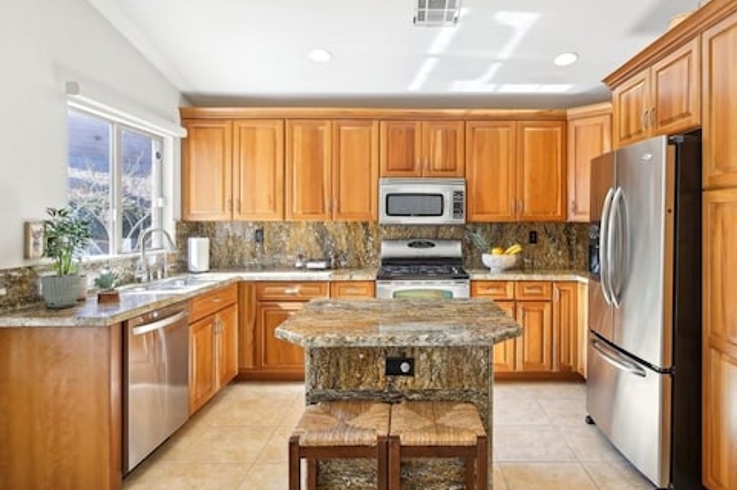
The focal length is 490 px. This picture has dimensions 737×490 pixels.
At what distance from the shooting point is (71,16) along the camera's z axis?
3.08m

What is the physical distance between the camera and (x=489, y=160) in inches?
171

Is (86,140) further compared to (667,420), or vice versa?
(86,140)

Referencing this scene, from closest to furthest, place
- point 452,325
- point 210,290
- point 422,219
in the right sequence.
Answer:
point 452,325, point 210,290, point 422,219

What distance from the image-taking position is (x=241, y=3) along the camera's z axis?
10.9 ft

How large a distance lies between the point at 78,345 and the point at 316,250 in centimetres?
257

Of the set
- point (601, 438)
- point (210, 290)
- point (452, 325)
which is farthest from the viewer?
point (210, 290)

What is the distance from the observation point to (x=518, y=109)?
443 centimetres

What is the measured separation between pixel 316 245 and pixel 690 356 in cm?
335

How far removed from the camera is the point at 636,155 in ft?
8.09

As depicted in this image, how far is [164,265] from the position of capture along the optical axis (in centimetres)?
428

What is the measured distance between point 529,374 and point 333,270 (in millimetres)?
1943

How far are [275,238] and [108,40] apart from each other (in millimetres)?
2118

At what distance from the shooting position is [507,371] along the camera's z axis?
4086 millimetres

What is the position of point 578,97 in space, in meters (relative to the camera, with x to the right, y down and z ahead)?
(1.97, -1.39, 4.44)

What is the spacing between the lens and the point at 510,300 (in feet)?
13.3

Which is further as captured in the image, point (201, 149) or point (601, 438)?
point (201, 149)

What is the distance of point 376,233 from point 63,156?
2.55 meters

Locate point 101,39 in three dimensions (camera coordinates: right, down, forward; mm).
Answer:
(-1721, -1345, 3380)

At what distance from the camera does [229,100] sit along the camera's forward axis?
15.9ft

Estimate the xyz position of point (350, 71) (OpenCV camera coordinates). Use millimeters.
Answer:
(-143, -1456, 4143)

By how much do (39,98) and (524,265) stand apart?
388 centimetres

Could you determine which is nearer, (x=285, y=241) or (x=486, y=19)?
(x=486, y=19)
